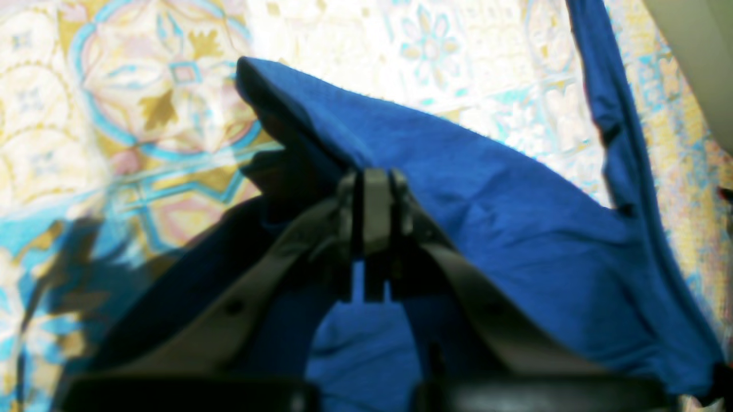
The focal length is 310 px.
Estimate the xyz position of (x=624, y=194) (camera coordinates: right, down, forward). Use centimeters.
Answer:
(28.6, -1.7, 35.1)

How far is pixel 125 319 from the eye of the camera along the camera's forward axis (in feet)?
0.440

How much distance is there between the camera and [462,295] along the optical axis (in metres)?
0.066

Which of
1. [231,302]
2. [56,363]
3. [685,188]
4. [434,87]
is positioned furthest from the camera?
[685,188]

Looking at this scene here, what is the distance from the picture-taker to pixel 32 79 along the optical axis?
128 millimetres

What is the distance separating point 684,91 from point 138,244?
782 mm

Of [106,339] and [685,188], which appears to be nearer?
[106,339]

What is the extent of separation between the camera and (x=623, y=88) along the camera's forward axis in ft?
1.255

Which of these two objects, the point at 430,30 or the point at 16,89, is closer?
the point at 16,89

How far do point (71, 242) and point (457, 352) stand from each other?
0.161 m

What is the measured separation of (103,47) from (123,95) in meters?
0.023

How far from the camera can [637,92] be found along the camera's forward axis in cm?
42.4

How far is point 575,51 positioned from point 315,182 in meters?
0.351

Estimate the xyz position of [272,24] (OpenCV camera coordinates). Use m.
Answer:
(-0.058, -0.107, 0.180)

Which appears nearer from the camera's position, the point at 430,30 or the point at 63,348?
the point at 63,348

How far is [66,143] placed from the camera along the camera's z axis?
5.19 inches

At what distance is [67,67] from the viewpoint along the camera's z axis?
0.134m

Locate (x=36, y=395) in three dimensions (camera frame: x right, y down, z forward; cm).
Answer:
(-13.5, 7.5, 12.1)

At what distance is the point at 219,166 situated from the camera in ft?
0.528

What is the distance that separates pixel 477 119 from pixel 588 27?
247 millimetres

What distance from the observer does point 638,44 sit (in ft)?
1.465

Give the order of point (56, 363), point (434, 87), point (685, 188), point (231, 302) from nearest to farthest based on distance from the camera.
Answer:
point (231, 302) → point (56, 363) → point (434, 87) → point (685, 188)

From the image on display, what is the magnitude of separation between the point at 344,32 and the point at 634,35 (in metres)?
0.480
